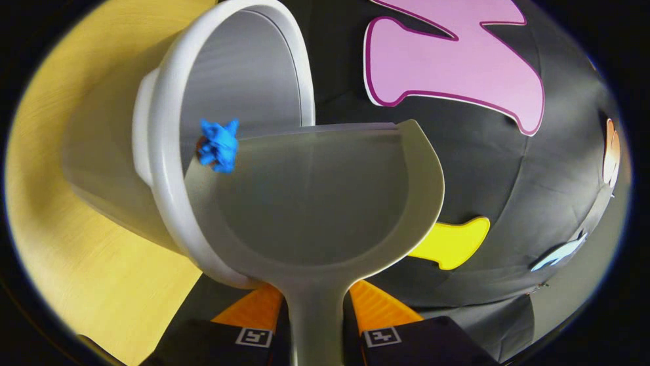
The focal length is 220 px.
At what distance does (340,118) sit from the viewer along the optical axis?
294 mm

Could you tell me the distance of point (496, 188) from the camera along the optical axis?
0.28 m

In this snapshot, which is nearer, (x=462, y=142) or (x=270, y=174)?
(x=270, y=174)

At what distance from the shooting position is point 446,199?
12.27 inches

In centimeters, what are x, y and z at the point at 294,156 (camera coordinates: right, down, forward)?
(-2.8, -2.8, 18.8)

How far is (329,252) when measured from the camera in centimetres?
15.6

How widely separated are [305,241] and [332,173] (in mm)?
69

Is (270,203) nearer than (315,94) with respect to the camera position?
Yes

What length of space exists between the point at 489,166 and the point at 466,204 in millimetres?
87

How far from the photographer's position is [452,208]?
318mm

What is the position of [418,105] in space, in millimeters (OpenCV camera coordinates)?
(129, -120, 249)

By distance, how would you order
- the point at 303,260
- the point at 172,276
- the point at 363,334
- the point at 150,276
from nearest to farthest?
the point at 363,334 → the point at 303,260 → the point at 150,276 → the point at 172,276

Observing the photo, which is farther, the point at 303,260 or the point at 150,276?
the point at 150,276

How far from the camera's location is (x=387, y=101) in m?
0.26

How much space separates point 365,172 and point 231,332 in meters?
0.16

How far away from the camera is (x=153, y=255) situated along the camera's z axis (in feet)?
0.72

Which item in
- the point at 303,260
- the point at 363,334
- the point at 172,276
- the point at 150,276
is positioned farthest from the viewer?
the point at 172,276

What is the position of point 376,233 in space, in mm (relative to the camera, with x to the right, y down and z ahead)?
(42, 45, 160)

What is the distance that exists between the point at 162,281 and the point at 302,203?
0.30 metres

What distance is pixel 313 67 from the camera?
0.870 feet

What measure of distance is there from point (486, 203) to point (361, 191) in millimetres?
290

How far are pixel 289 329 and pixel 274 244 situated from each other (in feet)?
0.28

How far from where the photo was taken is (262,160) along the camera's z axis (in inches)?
7.33
